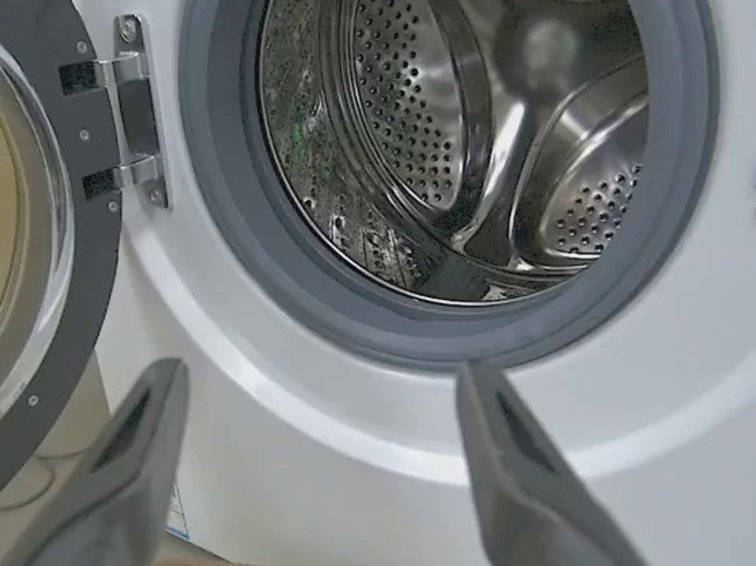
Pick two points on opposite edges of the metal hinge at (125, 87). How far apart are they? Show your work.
Real span ≈ 12.6 cm
Opposite edges: (116, 19), (140, 195)
Span in the image = sqrt((140 - 116)^2 + (195 - 19)^2) = 178 px
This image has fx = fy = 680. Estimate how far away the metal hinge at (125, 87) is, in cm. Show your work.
Distance from the camera = focal length * real span / span in the image = 680 * 12.6 / 178 = 48.1 cm
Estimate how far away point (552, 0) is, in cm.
65.6
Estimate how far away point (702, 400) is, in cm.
37.7
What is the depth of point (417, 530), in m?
0.522
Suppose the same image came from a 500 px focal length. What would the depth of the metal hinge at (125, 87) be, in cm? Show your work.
Distance from the camera = focal length * real span / span in the image = 500 * 12.6 / 178 = 35.4 cm
